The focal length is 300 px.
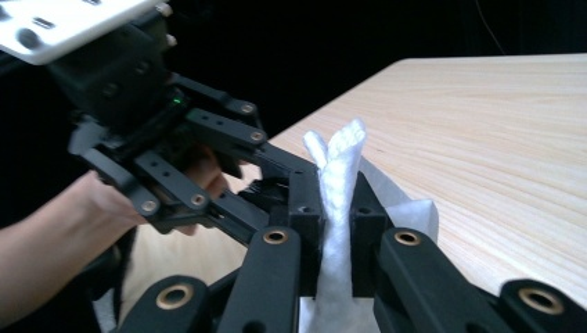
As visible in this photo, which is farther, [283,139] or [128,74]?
[283,139]

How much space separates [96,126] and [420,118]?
359 millimetres

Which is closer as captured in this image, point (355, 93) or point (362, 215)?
point (362, 215)

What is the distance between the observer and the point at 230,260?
1.029 ft

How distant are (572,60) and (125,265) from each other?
1.982 feet

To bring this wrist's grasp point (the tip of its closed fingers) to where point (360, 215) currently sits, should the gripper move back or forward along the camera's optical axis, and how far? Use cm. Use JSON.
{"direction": "back", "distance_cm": 3.6}

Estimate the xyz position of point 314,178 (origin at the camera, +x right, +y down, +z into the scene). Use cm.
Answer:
(0.7, 0.3, 9.7)

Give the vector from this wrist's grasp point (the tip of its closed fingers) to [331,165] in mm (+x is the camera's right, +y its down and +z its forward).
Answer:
(3, -9, -18)

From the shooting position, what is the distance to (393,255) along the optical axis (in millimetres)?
64

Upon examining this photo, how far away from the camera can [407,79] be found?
1.680 ft

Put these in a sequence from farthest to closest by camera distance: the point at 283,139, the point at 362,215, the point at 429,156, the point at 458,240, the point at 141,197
the point at 283,139 → the point at 429,156 → the point at 458,240 → the point at 141,197 → the point at 362,215

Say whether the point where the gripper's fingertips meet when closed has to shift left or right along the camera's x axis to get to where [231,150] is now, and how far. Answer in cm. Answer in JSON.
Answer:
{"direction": "left", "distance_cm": 4.2}

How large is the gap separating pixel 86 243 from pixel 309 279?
228 millimetres

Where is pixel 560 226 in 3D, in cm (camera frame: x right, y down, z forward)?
(18.0, 4.0, 20.0)

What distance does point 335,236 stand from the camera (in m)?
0.082

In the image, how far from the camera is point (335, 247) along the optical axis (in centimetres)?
8.1

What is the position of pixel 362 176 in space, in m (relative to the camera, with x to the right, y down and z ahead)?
(0.023, 0.003, 0.099)

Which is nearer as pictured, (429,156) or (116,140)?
(116,140)

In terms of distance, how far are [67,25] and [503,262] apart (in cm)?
26.8

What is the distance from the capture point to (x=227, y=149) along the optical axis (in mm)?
164

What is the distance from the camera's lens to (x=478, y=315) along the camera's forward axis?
0.156 ft

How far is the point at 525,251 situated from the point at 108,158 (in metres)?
0.257

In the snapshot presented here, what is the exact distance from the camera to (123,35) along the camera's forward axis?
134 millimetres

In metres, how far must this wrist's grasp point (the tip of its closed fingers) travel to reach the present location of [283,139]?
0.409

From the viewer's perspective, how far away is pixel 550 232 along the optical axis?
0.200 metres

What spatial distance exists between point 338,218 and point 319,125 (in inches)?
16.89

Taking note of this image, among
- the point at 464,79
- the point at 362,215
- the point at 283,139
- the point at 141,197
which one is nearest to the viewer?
the point at 362,215
